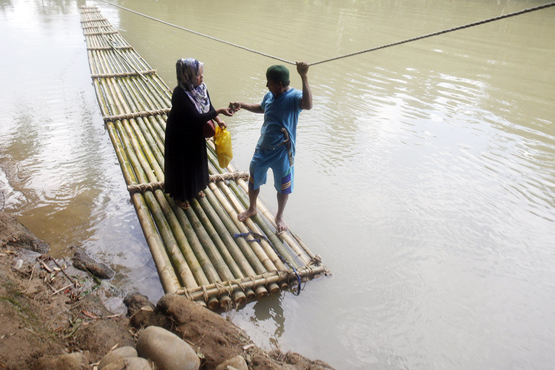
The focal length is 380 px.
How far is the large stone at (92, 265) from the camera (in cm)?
218.9
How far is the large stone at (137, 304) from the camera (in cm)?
195.3
